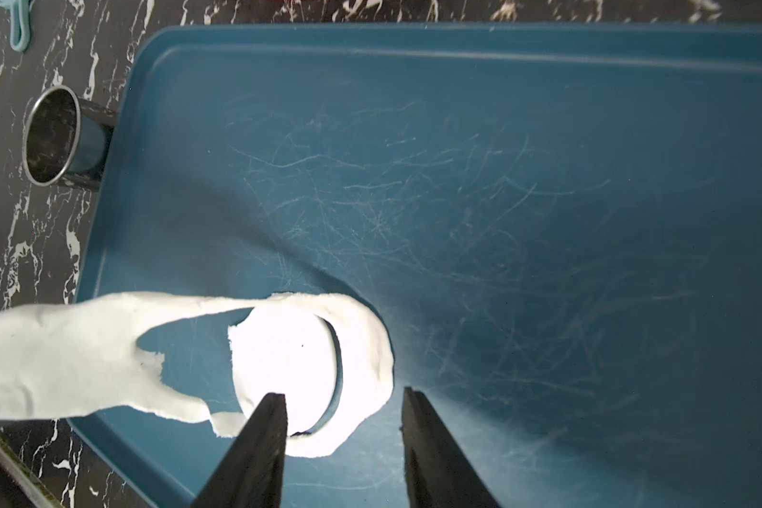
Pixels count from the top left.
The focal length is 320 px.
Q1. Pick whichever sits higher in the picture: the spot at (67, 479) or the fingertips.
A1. The fingertips

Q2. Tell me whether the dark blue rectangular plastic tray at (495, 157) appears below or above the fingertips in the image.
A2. Above

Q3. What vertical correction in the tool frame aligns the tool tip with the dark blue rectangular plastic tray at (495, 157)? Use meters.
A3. Up 0.049 meters

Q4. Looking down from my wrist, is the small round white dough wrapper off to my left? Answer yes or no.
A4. Yes

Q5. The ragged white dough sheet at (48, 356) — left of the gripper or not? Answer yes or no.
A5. Yes

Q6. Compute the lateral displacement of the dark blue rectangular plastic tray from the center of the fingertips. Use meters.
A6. Right 0.065 meters

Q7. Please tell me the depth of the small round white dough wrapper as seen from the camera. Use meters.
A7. About 0.167 meters

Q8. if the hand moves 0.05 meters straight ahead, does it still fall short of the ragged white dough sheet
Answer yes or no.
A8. No

